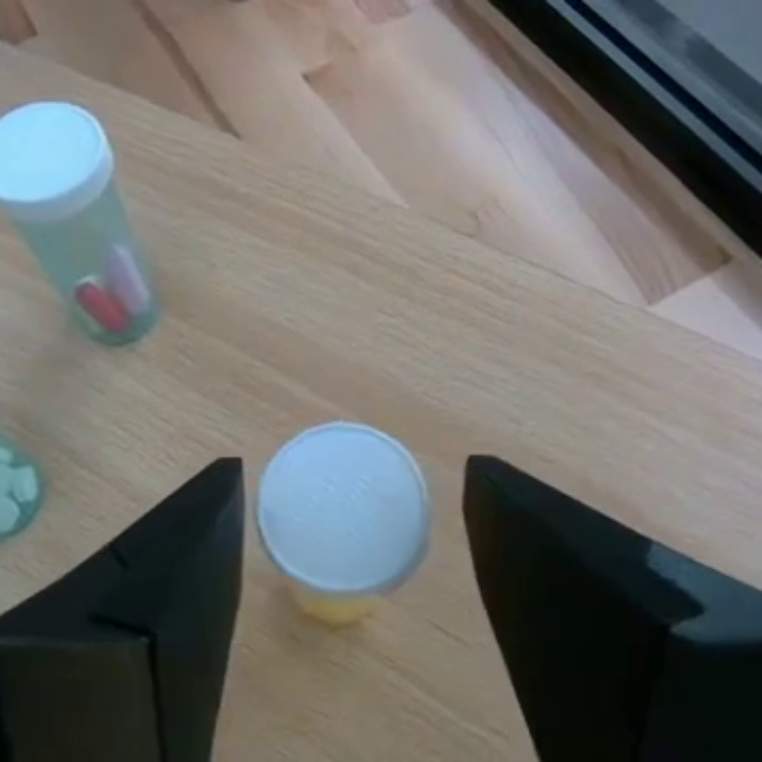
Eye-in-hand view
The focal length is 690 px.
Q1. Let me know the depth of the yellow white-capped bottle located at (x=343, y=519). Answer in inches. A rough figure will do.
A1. 4

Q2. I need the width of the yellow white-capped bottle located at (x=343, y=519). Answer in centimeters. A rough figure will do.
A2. 3

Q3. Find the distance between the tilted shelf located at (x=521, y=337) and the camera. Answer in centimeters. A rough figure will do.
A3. 18

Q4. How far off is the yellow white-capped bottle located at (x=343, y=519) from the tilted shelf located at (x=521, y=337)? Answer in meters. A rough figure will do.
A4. 0.10

